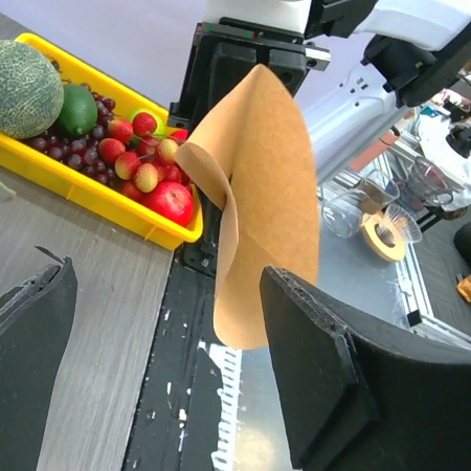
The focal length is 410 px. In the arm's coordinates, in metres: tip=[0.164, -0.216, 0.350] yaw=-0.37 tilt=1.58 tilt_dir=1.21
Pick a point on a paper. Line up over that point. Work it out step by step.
Paper: pixel (246, 156)
Where the gripper would land: (13, 450)
Gap right in the image ≈ 0.027 m
Gap up in the image ≈ 0.054 m
Image right, in the arm's axes = (cos(yaw), sin(yaw)) = (cos(-0.37), sin(-0.37)) = (0.932, -0.362)
Image up, in the arm's axes = (-sin(yaw), cos(yaw)) = (0.362, 0.932)
Move = gap right × image right + gap up × image up = 0.027 × (0.932, -0.362) + 0.054 × (0.362, 0.932) = (0.045, 0.041) m
Goal = tip + move = (0.164, -0.216) + (0.045, 0.041) = (0.209, -0.175) m
Distance to move = √(0.045² + 0.041²) = 0.061 m
Lined up before the move (within 0.02 m)? 0.061 ≥ 0.02, so no
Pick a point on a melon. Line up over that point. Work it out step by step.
Melon: pixel (12, 84)
Where the gripper would land: (13, 450)
Gap right in the image ≈ -0.107 m
Gap up in the image ≈ 0.340 m
Image right, in the arm's axes = (cos(yaw), sin(yaw)) = (cos(-0.37), sin(-0.37)) = (0.932, -0.362)
Image up, in the arm's axes = (-sin(yaw), cos(yaw)) = (0.362, 0.932)
Move = gap right × image right + gap up × image up = -0.107 × (0.932, -0.362) + 0.340 × (0.362, 0.932) = (0.023, 0.356) m
Goal = tip + move = (0.164, -0.216) + (0.023, 0.356) = (0.187, 0.140) m
Distance to move = √(0.023² + 0.356²) = 0.357 m
Lined up before the move (within 0.02 m)? 0.357 ≥ 0.02, so no
